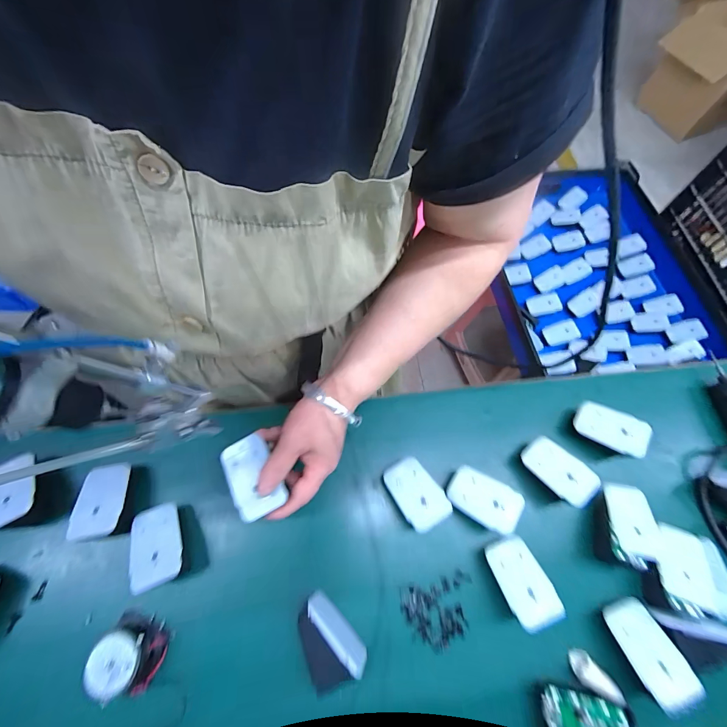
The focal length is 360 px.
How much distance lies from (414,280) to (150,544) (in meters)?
0.35

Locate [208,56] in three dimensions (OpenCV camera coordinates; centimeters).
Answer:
(-5.8, -11.6, 13.4)

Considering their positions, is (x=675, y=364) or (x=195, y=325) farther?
(x=675, y=364)

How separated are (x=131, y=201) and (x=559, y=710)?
49.2 centimetres

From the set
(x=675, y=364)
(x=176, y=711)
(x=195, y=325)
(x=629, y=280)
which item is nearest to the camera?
(x=195, y=325)

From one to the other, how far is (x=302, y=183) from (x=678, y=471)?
524 millimetres

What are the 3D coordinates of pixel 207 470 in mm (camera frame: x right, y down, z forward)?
(-186, 127, 423)

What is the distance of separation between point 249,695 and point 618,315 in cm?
93.6

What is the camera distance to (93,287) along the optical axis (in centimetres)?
20.2

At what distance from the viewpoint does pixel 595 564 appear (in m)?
0.37

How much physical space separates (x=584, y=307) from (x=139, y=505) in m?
0.92

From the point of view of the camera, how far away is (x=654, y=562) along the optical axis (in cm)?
34.7

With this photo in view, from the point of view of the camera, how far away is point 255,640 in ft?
1.14

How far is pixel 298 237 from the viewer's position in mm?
179

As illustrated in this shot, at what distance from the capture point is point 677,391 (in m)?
0.46

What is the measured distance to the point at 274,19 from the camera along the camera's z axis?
0.13 meters

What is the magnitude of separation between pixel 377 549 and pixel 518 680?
167 mm

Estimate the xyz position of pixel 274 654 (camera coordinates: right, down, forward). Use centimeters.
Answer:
(-8.6, 27.9, 34.1)

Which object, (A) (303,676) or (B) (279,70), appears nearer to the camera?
(B) (279,70)

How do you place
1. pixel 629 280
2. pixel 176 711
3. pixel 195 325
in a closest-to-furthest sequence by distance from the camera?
pixel 195 325 → pixel 176 711 → pixel 629 280

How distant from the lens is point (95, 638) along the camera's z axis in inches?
12.99

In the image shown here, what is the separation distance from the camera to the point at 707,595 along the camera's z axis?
0.33 metres

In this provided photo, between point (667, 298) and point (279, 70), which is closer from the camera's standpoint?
point (279, 70)
